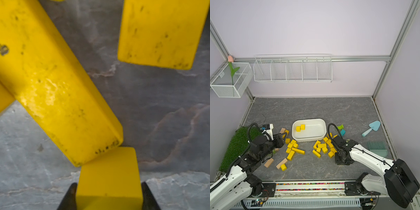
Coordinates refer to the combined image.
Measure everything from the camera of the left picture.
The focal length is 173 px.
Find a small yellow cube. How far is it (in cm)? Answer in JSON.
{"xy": [108, 170], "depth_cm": 8.9}
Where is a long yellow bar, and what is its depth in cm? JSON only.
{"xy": [23, 53], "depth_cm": 6.8}
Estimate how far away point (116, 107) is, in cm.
9.3
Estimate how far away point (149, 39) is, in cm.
6.4
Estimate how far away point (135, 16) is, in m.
0.061
